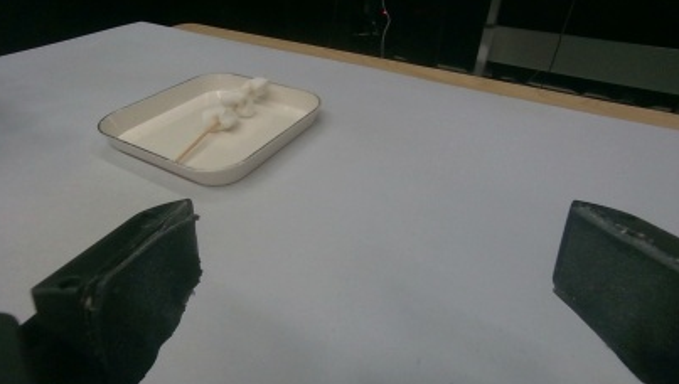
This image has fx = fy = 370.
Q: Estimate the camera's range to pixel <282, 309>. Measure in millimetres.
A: 186 millimetres.
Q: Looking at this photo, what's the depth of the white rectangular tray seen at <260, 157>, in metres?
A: 0.276 metres.
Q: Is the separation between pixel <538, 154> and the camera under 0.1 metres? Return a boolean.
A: False
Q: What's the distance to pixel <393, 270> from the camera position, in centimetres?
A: 20.6 centimetres.
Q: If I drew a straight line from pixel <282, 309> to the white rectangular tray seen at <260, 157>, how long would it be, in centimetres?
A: 12.8 centimetres.
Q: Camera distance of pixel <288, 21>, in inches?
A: 58.3 inches.
